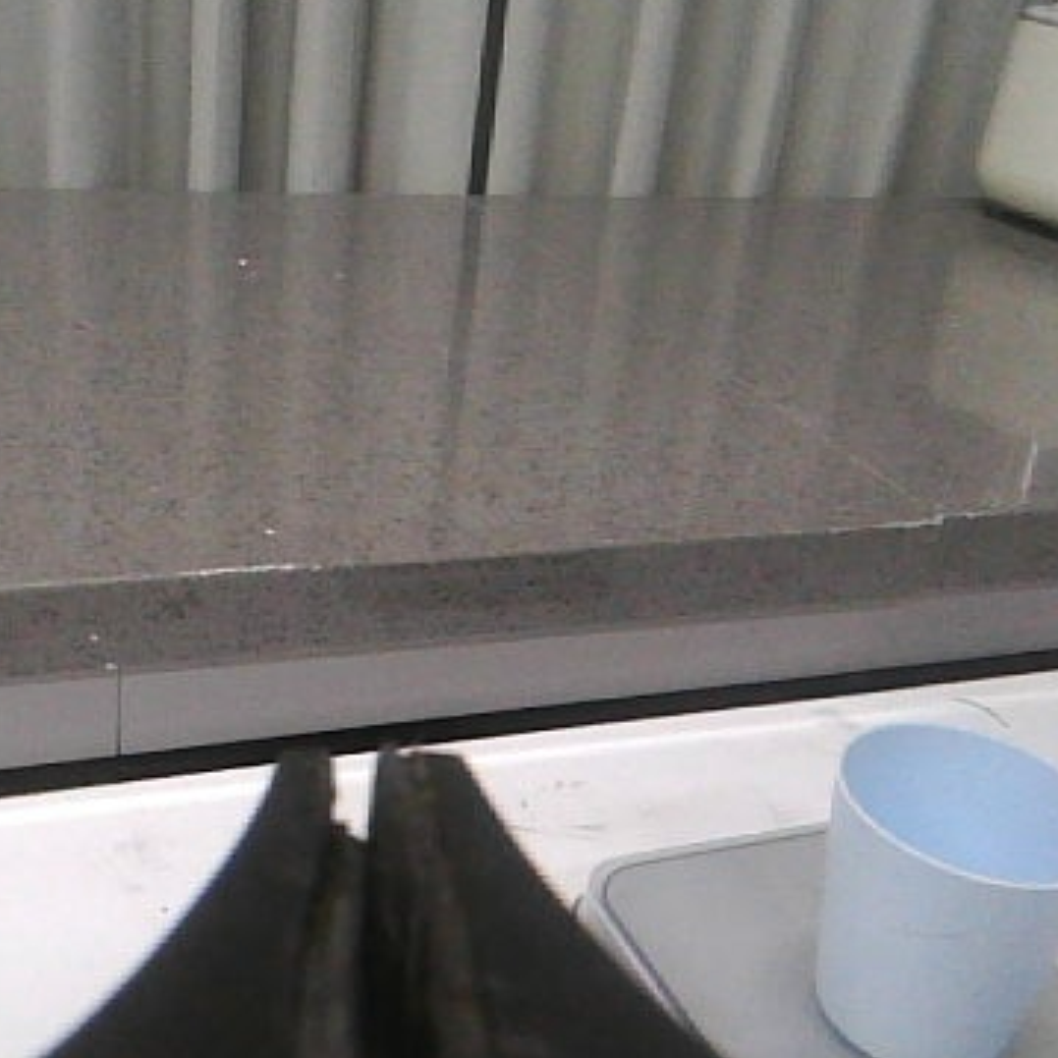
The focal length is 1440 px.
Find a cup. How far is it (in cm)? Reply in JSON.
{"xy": [988, 888], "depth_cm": 38.5}
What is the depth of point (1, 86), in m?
1.097
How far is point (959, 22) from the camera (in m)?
1.289
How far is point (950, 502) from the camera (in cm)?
68.1
